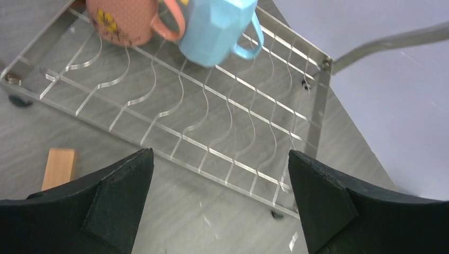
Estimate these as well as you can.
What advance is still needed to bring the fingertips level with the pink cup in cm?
~18.1cm.
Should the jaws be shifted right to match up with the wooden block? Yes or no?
No.
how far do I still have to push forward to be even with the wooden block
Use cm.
~4.6cm.
